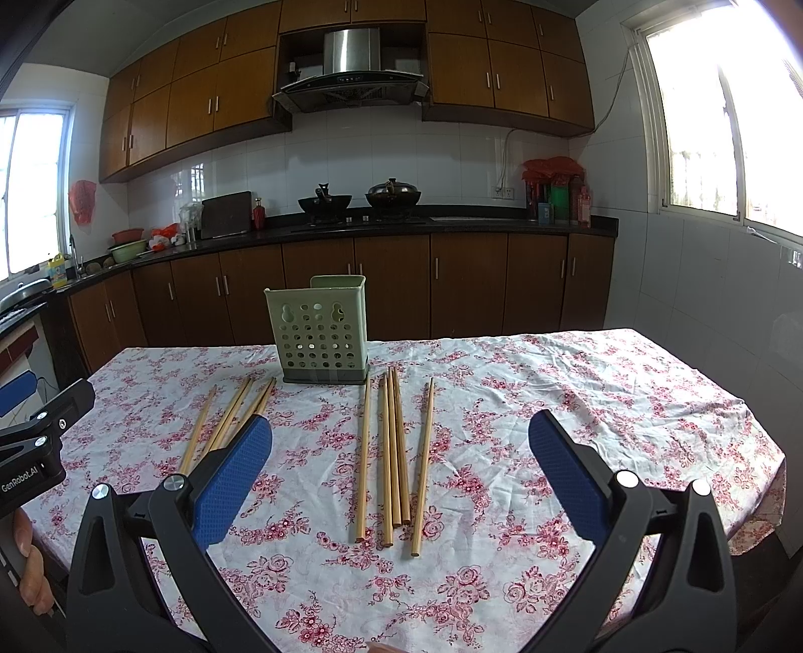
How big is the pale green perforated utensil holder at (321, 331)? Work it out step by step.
Physical span ~ 15.7 cm
Edges: (314, 276), (318, 383)
Span in pixels = sqrt((318 - 314)**2 + (383 - 276)**2) = 107 px
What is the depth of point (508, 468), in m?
0.275
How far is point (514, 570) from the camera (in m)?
0.171
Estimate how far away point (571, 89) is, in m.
1.349
